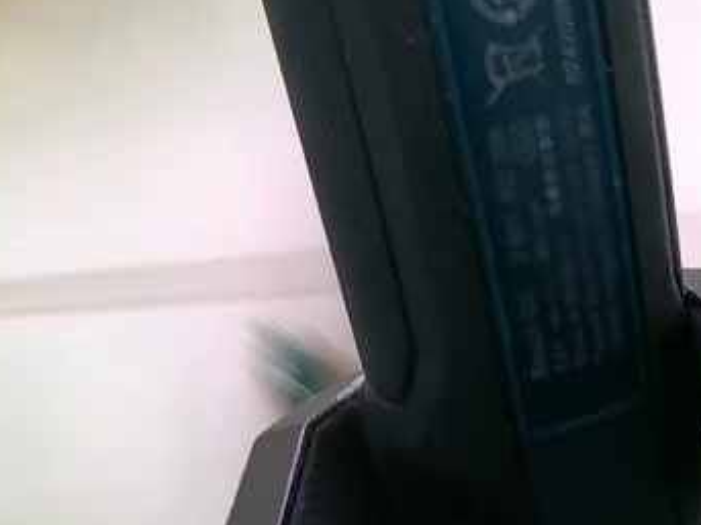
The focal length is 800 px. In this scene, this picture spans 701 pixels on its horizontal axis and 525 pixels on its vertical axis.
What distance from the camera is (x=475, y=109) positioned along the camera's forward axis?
61 mm

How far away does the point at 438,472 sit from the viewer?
0.239ft

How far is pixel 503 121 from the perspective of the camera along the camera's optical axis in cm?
6.1

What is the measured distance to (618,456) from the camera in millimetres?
70

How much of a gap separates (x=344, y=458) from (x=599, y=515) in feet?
0.083

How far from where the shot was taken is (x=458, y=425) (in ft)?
0.228

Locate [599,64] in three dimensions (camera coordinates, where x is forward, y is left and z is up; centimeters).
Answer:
(6.2, -2.0, 1.6)

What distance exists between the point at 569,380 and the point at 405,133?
2.5 centimetres

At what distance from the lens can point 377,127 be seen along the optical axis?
64 millimetres

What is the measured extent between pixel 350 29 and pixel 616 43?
21 millimetres

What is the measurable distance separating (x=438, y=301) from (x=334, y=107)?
0.018 meters

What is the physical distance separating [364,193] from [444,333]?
13 mm

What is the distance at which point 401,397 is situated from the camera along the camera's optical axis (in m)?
0.072

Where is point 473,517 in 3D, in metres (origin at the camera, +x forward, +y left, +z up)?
(0.073, -0.011, -0.024)

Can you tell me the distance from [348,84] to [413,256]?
15 millimetres

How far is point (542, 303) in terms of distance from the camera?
0.212 feet

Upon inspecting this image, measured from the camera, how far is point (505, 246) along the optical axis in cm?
6.3

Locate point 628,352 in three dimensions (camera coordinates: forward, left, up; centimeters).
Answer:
(6.8, -2.5, -0.8)
